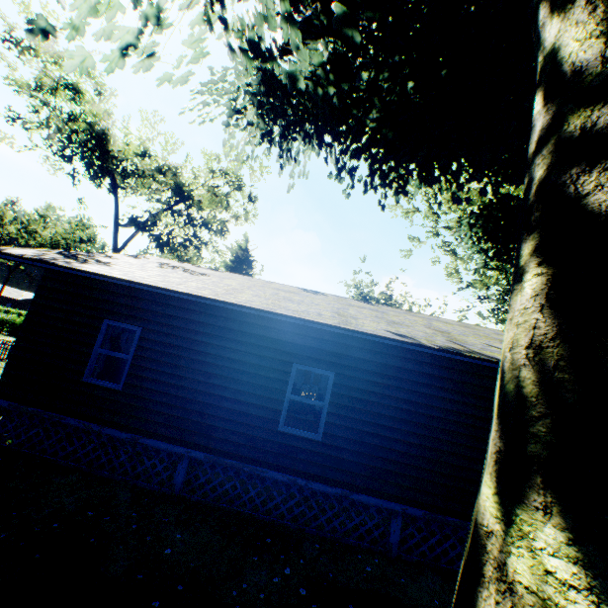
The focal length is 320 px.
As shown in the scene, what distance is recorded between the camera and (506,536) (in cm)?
147

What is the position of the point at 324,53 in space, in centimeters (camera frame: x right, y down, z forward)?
(72, -871, 1107)

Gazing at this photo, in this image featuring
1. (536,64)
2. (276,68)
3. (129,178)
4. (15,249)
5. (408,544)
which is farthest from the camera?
(129,178)

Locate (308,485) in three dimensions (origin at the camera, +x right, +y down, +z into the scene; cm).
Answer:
(11, 408, 706)

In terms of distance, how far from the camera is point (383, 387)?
7573mm

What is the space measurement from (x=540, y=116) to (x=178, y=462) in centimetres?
861

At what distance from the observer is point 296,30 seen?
17.2 feet

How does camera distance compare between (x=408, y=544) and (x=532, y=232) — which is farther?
(x=408, y=544)

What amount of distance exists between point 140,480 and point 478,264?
11.3 m

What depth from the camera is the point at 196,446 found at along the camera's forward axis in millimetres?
7407

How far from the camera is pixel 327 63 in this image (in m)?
6.58

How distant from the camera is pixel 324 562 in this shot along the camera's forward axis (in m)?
6.06

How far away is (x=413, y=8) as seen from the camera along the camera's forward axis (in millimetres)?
7221

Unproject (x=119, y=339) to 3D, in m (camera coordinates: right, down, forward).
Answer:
(-6.99, 1.35, 11.92)

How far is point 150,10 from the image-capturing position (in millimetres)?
6149

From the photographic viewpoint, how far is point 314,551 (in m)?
6.36

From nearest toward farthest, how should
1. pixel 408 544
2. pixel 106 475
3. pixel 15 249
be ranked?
pixel 408 544, pixel 106 475, pixel 15 249

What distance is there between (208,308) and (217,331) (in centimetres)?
66

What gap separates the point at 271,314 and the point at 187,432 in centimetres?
356

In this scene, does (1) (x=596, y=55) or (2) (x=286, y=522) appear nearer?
(1) (x=596, y=55)

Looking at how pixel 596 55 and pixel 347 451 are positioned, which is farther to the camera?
pixel 347 451

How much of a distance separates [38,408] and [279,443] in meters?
5.98

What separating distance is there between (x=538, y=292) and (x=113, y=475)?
9.07 meters
